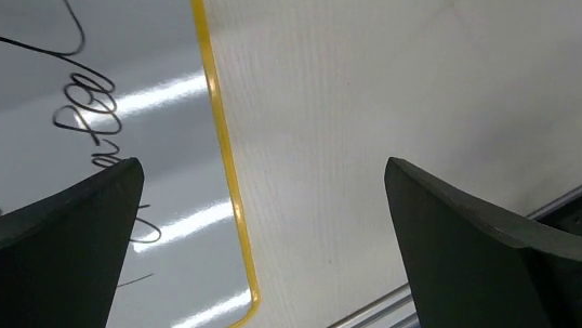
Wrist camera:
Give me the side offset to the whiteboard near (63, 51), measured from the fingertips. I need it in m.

0.083 metres to the left.

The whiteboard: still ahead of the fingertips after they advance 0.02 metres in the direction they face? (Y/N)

Y.

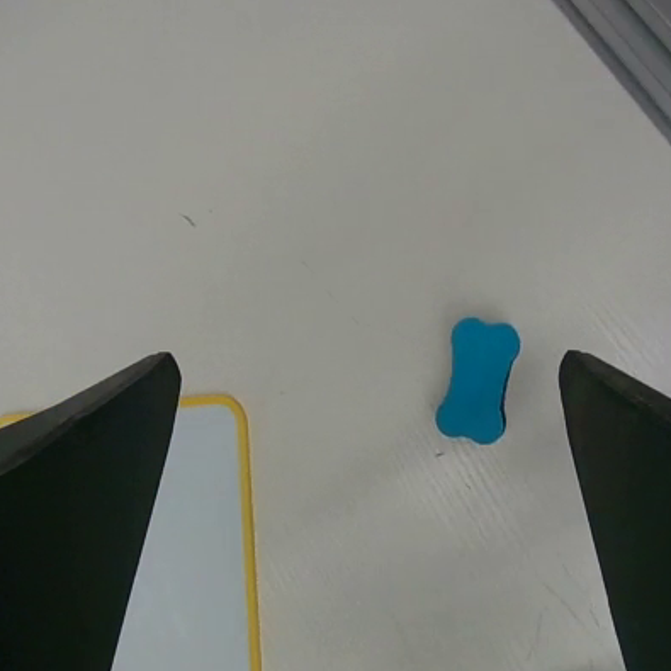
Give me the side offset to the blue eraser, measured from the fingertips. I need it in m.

0.059 metres to the right.

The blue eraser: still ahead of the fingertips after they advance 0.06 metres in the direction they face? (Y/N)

Y.

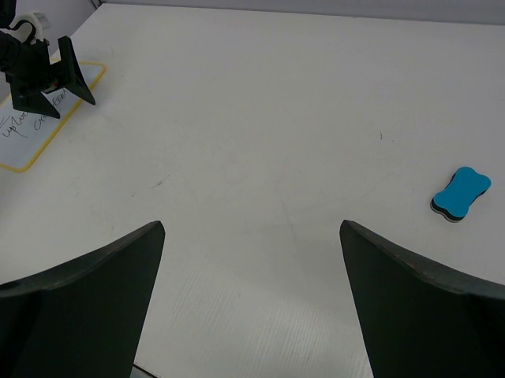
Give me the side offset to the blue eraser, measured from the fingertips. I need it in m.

0.270 metres to the right.

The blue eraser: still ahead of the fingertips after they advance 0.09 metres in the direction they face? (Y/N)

Y.

